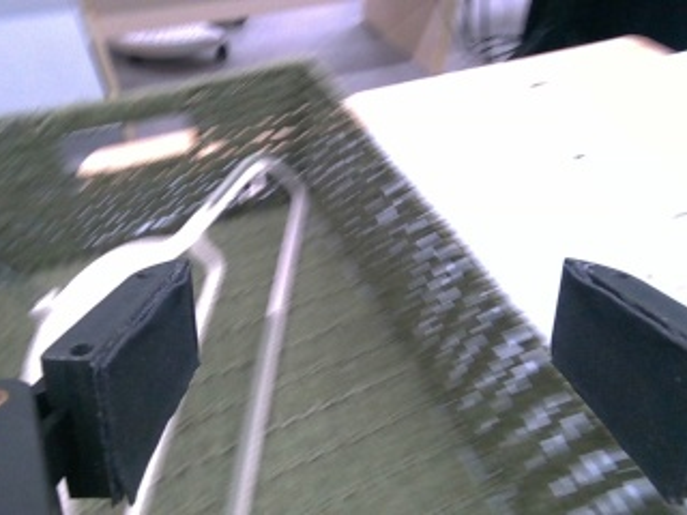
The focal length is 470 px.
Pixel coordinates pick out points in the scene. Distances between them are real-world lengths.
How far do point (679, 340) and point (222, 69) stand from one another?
1927mm

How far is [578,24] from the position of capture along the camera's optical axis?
4.592 ft

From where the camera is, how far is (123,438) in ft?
0.221

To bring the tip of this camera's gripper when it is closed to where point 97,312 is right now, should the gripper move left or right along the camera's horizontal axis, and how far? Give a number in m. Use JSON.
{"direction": "left", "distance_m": 0.046}

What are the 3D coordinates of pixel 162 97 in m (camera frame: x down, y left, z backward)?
(-0.102, 0.116, -0.292)

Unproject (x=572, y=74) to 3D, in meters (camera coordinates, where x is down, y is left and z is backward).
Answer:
(-0.243, -0.302, -0.625)

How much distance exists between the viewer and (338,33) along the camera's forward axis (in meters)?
2.054

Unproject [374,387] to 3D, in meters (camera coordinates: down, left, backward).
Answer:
(0.080, -0.019, -0.287)

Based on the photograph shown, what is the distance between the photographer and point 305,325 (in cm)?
31.4

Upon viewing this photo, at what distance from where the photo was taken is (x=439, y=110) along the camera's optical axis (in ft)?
1.678

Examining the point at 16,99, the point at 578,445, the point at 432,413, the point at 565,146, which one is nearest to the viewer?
the point at 578,445

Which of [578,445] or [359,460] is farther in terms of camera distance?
[359,460]

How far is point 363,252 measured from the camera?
1.065ft

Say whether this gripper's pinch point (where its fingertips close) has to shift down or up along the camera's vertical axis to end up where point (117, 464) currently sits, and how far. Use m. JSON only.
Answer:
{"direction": "down", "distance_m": 0.023}

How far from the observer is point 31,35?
44.01 inches

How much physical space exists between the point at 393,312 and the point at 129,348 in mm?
248

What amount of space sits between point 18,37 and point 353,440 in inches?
52.34

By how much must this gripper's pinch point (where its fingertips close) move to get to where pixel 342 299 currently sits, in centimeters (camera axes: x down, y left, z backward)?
(2.2, 0.7, -21.6)

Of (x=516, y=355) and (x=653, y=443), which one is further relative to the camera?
(x=516, y=355)

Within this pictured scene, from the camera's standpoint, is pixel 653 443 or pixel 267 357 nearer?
pixel 653 443

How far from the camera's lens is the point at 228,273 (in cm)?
33.8

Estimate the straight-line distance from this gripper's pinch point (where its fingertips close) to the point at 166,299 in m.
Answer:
0.049

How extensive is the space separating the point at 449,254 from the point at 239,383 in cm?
15.0

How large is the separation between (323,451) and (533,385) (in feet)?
0.404

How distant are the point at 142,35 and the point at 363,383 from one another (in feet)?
5.983

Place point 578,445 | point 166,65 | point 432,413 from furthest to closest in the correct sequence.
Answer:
point 166,65, point 432,413, point 578,445

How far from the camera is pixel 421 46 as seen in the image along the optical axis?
184.2cm
